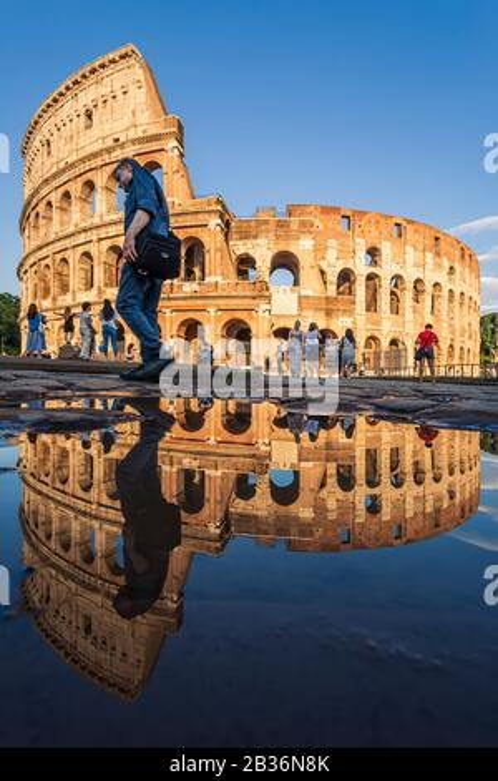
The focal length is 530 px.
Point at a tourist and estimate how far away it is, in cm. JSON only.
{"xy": [131, 278], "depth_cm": 409.4}
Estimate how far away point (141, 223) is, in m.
3.856
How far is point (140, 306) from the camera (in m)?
4.157
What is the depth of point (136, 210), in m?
3.880
